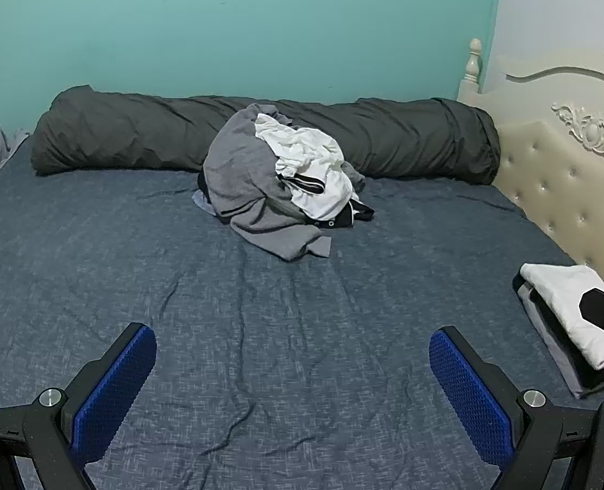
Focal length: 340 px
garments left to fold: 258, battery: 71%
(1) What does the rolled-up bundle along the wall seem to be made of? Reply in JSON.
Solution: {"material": "fabric"}
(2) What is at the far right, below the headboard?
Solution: It is a stack of folded clothes in white, black and grey.
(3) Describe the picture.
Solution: A gripper is held over a bed with a dark blue sheet, a rolled dark grey duvet by a teal wall, a heap of crumpled clothes and a folded stack at the right.
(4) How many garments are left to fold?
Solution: There are 258 garments left to fold.
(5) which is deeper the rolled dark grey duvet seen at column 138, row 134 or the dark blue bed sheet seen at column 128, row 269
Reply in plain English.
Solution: The rolled dark grey duvet, it's more distant.
